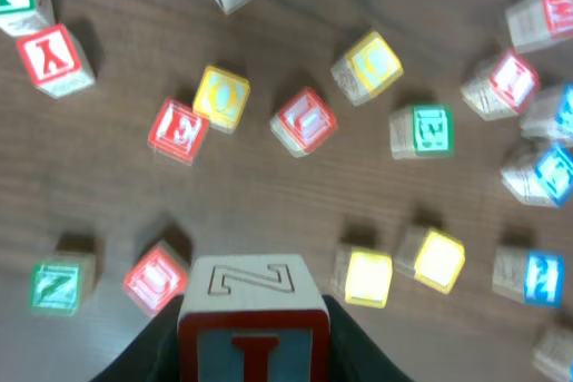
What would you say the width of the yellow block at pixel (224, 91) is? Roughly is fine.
approximately 3 centimeters
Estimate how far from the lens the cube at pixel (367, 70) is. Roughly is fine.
approximately 24 centimeters
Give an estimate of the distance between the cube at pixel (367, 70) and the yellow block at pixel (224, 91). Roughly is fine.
approximately 10 centimeters
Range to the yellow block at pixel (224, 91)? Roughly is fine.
approximately 23 centimeters
